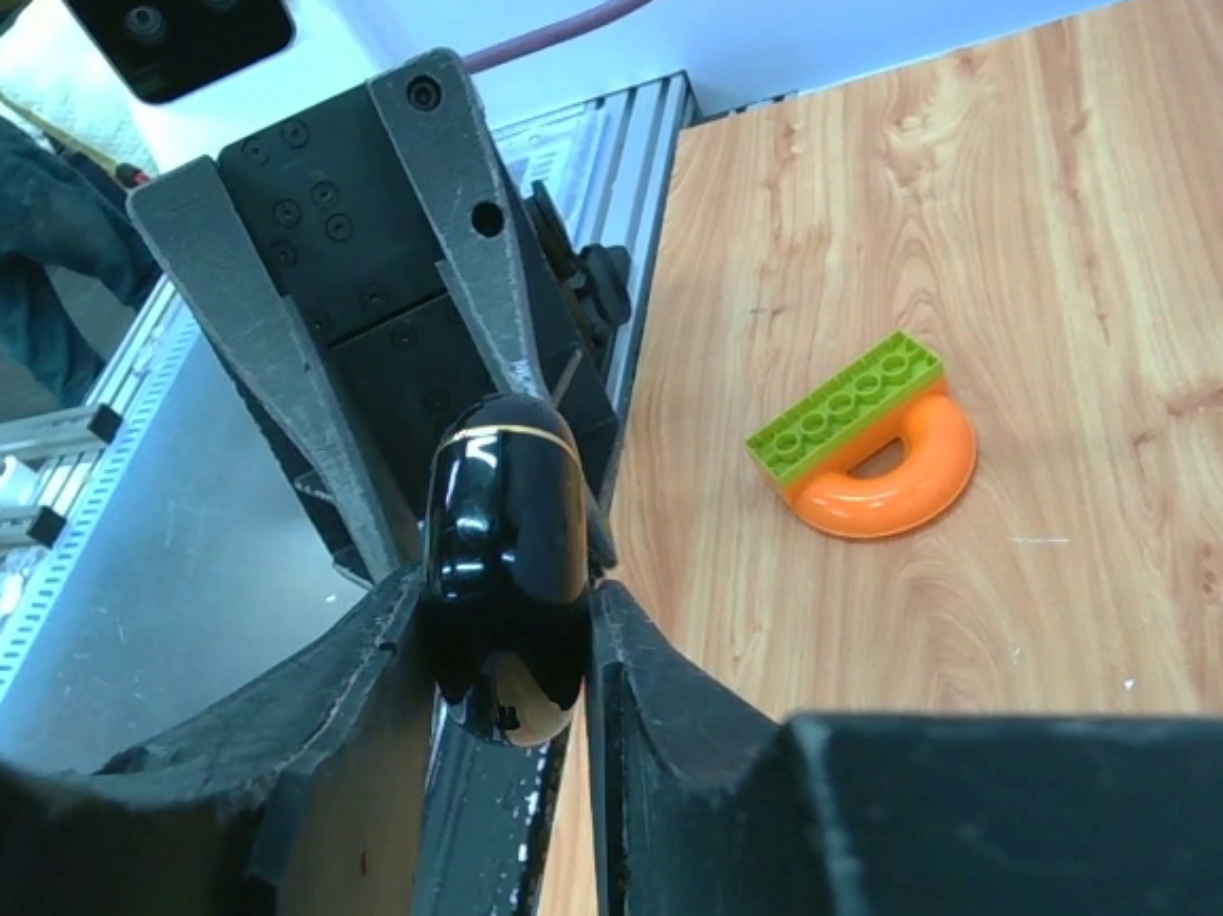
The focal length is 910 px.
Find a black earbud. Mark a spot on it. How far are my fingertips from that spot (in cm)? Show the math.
Where the fingertips would meet: pixel (511, 589), depth ≈ 14.9 cm
Black earbud: pixel (502, 601), depth ≈ 12.2 cm
Forward = object depth − fingertip depth = 12.2 − 14.9 = -2.7 cm
Right of the fingertips ≈ 0.0 cm
Down from the fingertips ≈ -0.2 cm
Distance = √(forward² + right² + down²) = √((-2.7)² + 0.0² + (-0.2)²) = 2.7 cm
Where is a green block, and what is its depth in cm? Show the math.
Position in the image: (896, 369)
Edges: (763, 466), (926, 349)
Apparent size = √((926 − 763)² + (466 − 349)²) = 201 px
Actual size ≈ 9.6 cm
Depth = focal length × actual size ÷ apparent size = 910 × 9.6 ÷ 201 = 43.5 cm
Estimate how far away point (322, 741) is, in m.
0.079
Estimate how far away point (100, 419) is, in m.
0.820
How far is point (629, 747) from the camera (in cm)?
7.6
